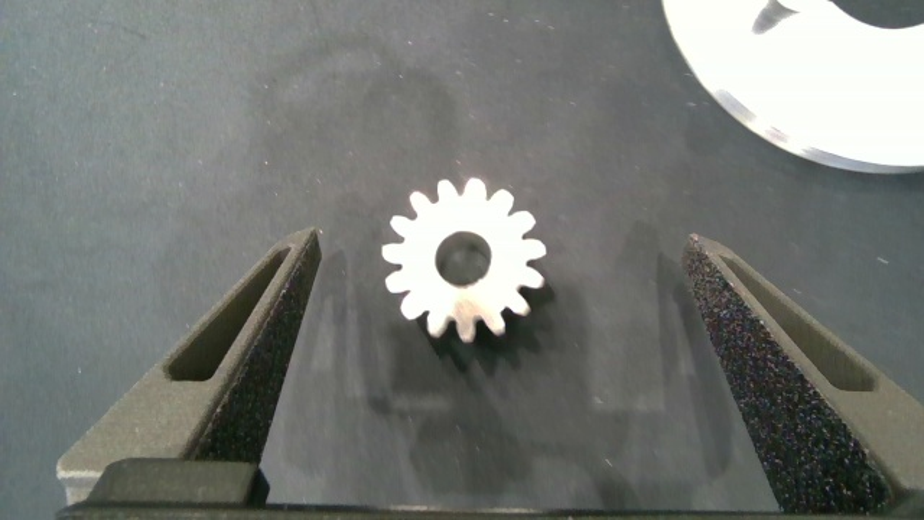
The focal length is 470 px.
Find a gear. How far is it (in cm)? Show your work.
Position in the image: (464, 224)
Edge pixels: (464, 189), (464, 340)
Size in pixels = 340 − 189 = 151 px
True size ≈ 3.9 cm
Depth = focal length × true size / size in pixels = 470 × 3.9 / 151 = 12.1 cm
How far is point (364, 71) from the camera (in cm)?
15.6
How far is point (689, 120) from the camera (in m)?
0.153
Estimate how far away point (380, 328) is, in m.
0.146
